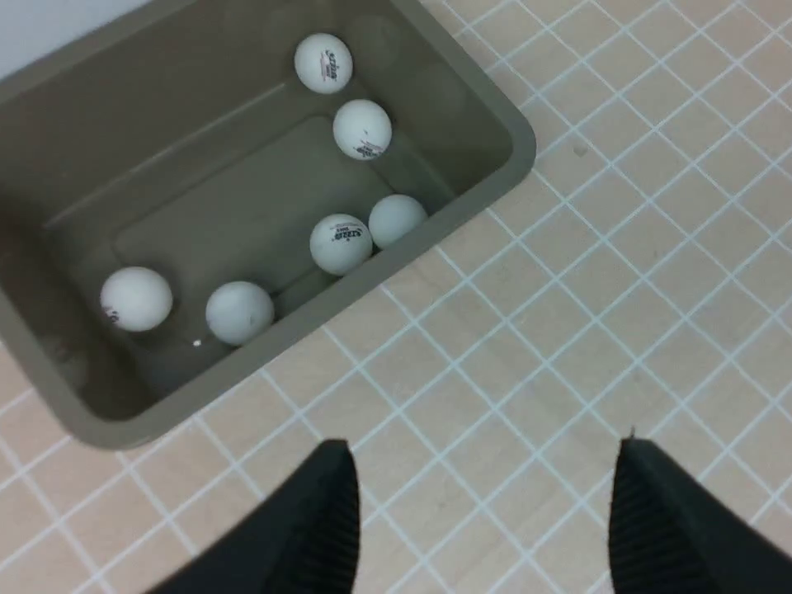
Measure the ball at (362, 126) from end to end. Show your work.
Physical size ≈ 4.0 cm
Edge pixels: (362, 100), (362, 160)
Size in the image = 160 − 100 = 60 px
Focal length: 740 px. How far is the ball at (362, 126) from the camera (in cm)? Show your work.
Depth = focal length × physical size ÷ size in the image = 740 × 4.0 ÷ 60 = 49.3 cm
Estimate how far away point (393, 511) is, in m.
0.450
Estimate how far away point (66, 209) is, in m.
0.496
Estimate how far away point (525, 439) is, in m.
0.471
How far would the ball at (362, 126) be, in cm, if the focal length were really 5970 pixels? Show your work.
Depth = focal length × physical size ÷ size in the image = 5970 × 4.0 ÷ 60 = 398.0 cm
